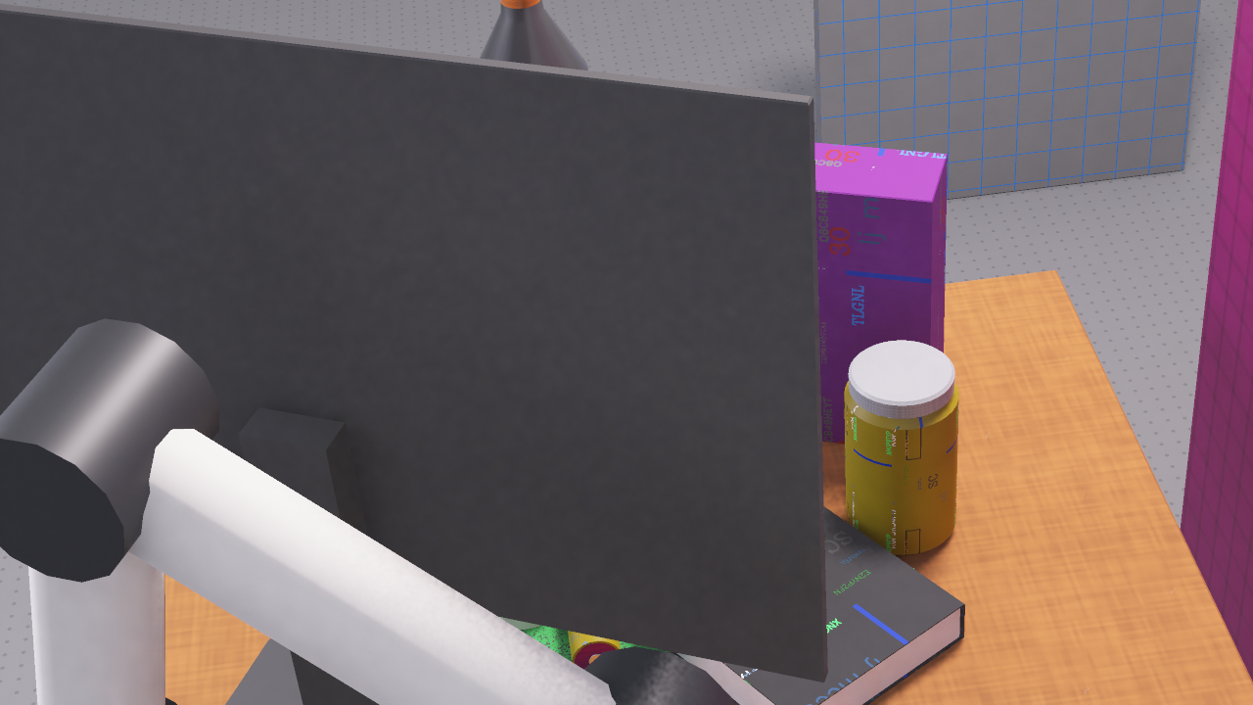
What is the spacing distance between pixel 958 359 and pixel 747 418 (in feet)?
1.962

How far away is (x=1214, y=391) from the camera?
179.6 centimetres

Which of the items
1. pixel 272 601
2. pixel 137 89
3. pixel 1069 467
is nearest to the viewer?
pixel 272 601

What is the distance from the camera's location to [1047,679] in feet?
4.523

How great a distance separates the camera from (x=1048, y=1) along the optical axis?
2.813 meters

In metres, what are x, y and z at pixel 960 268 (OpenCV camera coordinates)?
(0.450, -0.113, 2.855)

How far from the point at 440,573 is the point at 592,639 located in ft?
0.588

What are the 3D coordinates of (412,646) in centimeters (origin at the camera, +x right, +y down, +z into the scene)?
(-9.8, 13.5, 97.2)

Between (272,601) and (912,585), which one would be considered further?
(912,585)

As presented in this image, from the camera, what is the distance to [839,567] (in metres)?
1.429

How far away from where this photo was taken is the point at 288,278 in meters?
1.142

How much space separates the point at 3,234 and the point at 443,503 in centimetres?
29.2

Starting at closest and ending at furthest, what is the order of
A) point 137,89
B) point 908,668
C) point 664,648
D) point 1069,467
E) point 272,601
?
point 272,601
point 137,89
point 664,648
point 908,668
point 1069,467

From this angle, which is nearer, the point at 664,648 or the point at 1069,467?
the point at 664,648

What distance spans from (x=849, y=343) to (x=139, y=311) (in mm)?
541

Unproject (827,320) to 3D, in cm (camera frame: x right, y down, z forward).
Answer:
(14.4, -2.3, 151.4)

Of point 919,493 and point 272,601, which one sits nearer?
point 272,601

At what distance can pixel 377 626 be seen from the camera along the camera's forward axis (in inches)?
38.20

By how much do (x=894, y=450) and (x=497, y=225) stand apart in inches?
17.51

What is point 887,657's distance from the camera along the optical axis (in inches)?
53.53

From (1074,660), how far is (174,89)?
0.693 m

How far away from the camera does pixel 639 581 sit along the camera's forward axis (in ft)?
3.903

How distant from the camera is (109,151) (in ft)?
3.711
